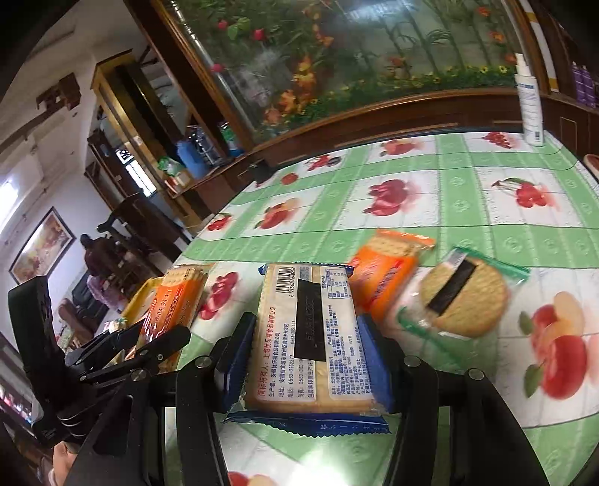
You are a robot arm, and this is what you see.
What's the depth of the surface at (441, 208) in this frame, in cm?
23.8 cm
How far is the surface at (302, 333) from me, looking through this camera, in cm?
11.0 cm
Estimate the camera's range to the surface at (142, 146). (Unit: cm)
158.7 cm
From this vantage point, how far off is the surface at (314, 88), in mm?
978 mm
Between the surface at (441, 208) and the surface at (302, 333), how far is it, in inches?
9.0 in
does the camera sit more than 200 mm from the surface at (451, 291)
no
